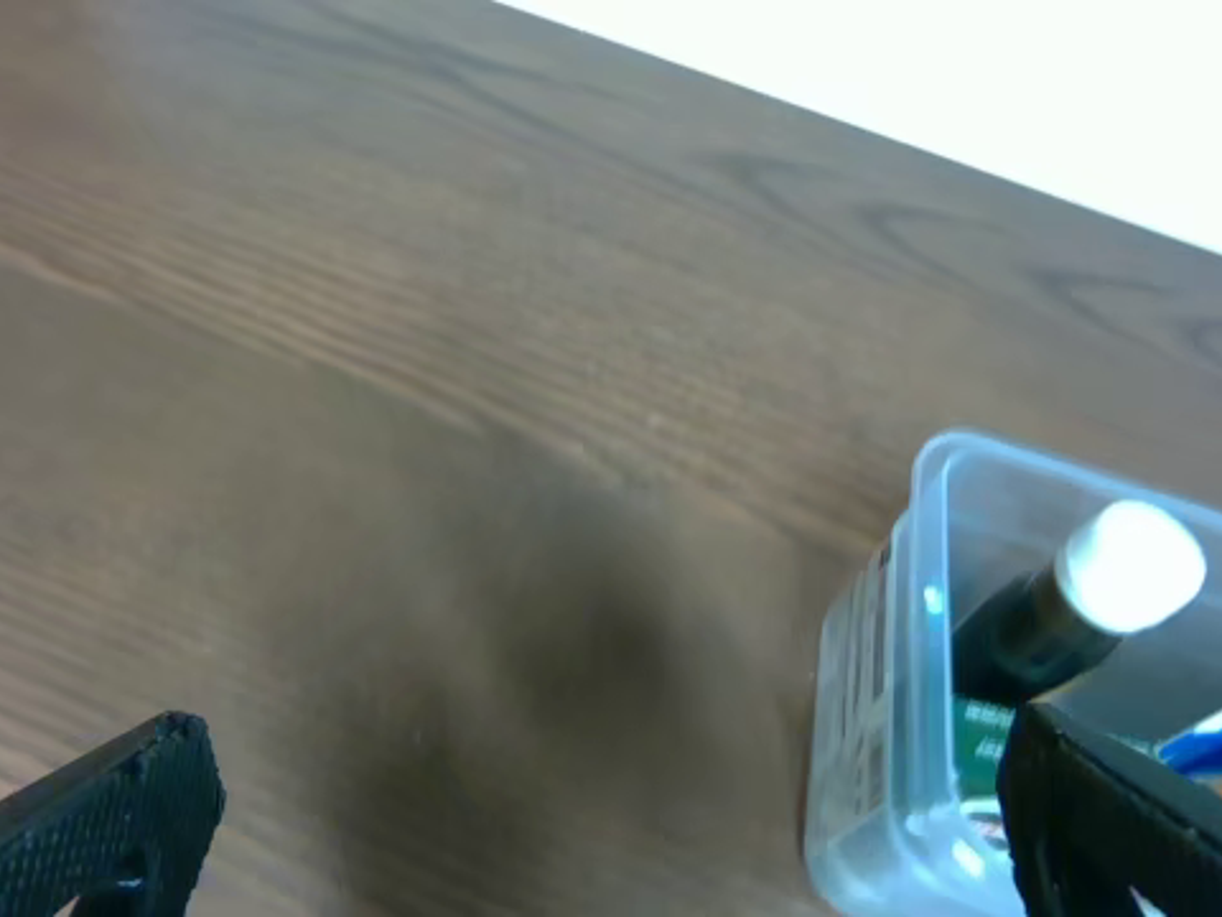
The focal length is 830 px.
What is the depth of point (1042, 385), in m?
0.43
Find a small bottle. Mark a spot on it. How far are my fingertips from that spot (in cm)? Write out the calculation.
Where the fingertips would meet: pixel (580, 753), depth ≈ 9.5 cm
Small bottle: pixel (1123, 576), depth ≈ 21.7 cm
Forward = object depth - fingertip depth = 21.7 - 9.5 = 12.2 cm
Right of the fingertips ≈ 14.2 cm
Down from the fingertips ≈ -0.3 cm
Total distance = √(forward² + right² + down²) = √(12.2² + 14.2² + (-0.3)²) = 18.7 cm
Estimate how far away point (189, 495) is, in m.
0.30
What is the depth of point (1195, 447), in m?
0.43
